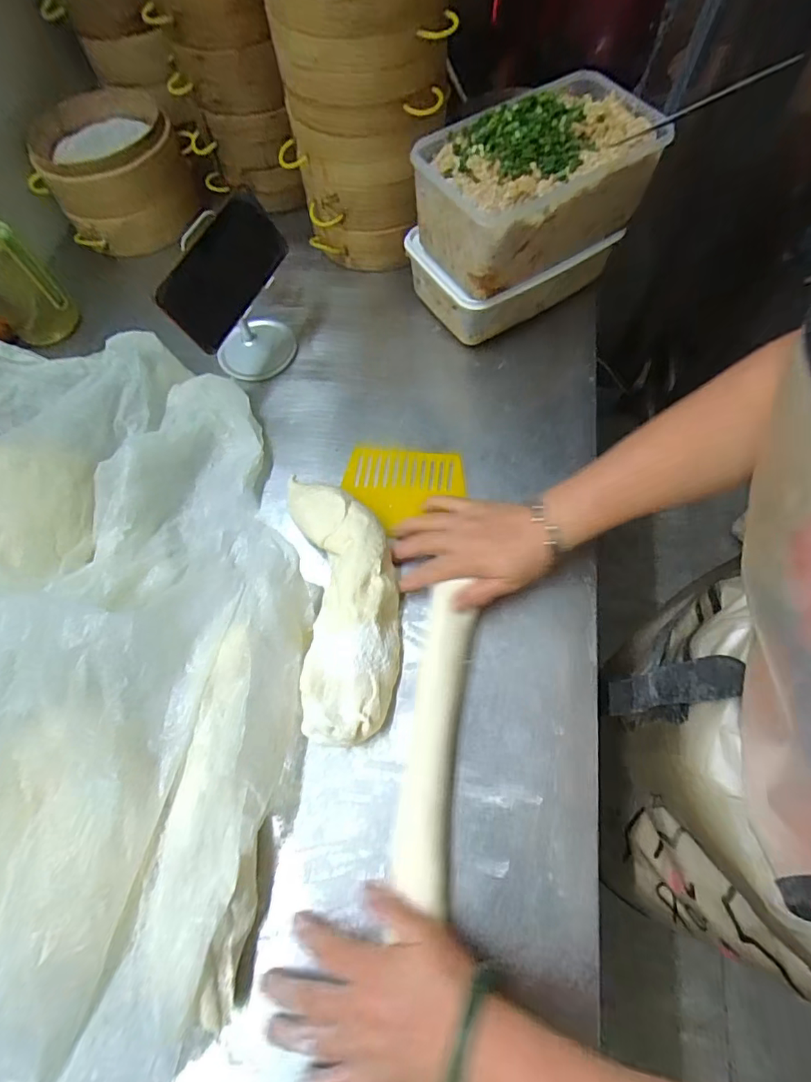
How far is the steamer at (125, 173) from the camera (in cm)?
67.9
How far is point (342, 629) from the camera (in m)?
0.43
